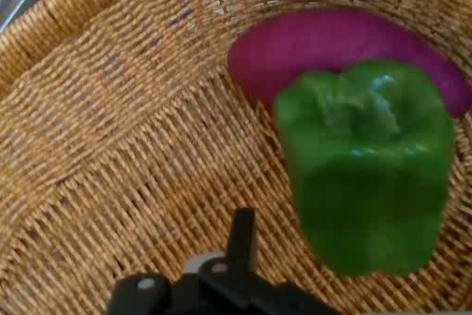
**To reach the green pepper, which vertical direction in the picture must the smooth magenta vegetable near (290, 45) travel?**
Down.

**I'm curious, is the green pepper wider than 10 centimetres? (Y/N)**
N.

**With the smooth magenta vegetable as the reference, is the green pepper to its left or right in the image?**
Right.

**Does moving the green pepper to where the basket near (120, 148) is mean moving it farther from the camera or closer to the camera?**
Farther.

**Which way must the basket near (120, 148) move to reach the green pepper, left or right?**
Right.

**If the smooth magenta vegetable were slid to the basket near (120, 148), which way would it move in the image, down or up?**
Down.

